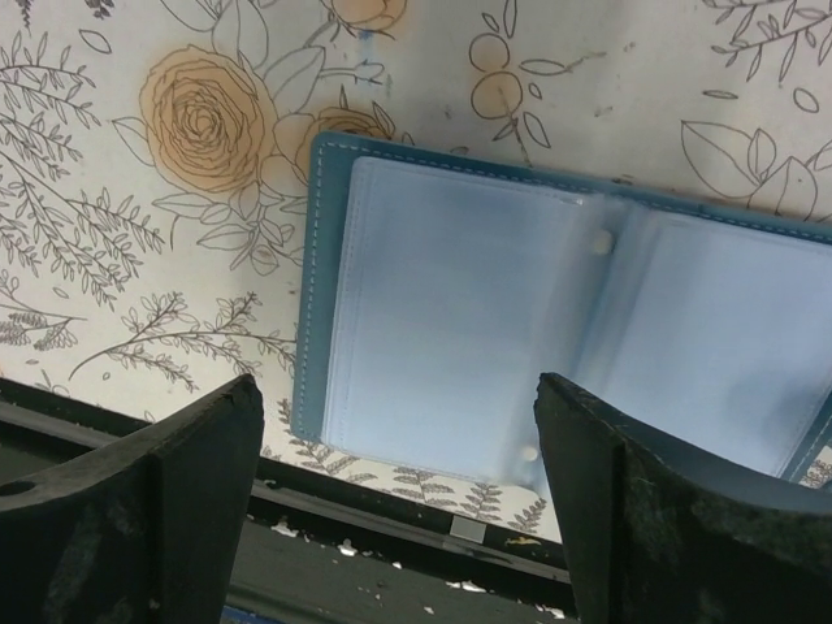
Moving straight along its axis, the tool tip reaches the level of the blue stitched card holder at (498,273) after 2 centimeters.
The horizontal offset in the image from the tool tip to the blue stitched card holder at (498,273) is 3 centimeters to the right.
